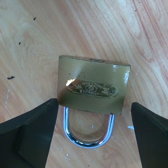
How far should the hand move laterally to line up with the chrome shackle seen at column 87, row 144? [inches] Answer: Left by 0.3 inches
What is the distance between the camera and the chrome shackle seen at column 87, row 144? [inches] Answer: 6.9 inches
